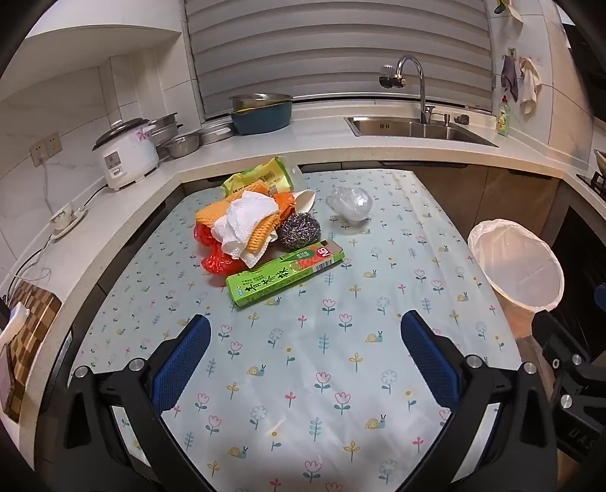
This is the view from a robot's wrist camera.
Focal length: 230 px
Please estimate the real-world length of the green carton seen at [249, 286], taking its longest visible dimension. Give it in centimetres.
16.9 centimetres
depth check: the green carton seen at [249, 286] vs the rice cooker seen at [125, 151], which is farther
the rice cooker
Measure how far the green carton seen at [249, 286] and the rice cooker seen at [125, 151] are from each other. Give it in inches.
28.5 inches
